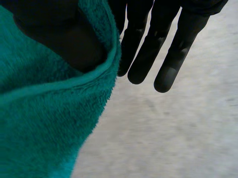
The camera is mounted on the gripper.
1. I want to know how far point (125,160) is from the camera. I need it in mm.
The camera is 528 millimeters from point (125,160).
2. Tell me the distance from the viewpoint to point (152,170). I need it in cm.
The depth is 51.9 centimeters.
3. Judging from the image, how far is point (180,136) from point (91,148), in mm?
Straight line: 333 millimeters.
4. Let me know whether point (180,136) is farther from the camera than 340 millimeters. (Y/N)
Y
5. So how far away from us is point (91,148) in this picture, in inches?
The camera is 21.2 inches from point (91,148).
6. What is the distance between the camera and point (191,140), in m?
That's 0.543 meters.
